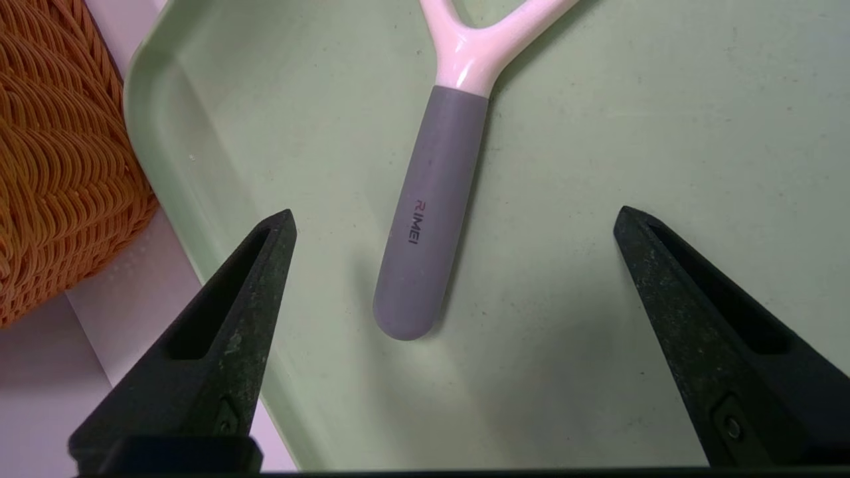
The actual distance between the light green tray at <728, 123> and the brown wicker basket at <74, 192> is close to 0.220 m.
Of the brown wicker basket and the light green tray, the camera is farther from the brown wicker basket.
